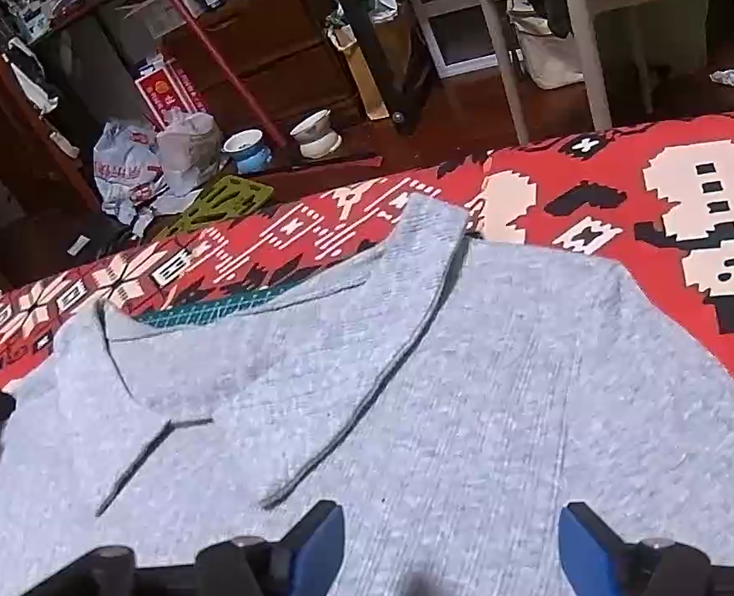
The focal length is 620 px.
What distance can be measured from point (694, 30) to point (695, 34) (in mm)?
16

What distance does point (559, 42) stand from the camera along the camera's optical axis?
140.2cm

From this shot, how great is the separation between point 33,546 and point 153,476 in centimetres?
9.4

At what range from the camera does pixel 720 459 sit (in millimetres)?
173

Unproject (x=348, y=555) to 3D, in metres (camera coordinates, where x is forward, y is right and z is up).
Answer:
(0.209, -0.008, -0.091)

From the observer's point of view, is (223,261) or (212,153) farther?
(212,153)

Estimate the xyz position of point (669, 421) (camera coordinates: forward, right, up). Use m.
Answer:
(0.191, 0.103, -0.041)

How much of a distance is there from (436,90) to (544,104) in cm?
39.0

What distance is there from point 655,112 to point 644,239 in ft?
3.798

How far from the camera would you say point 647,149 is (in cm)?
31.8

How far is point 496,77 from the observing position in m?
1.661

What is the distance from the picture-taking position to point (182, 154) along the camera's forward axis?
1850mm

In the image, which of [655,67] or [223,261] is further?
[655,67]

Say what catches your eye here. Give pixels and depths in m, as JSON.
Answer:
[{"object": "grey collared shirt", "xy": [474, 416], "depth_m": 0.231}]

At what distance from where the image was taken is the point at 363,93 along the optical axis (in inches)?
66.23

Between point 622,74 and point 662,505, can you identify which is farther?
point 622,74

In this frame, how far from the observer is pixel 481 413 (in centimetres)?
23.0

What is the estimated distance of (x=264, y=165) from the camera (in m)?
1.818
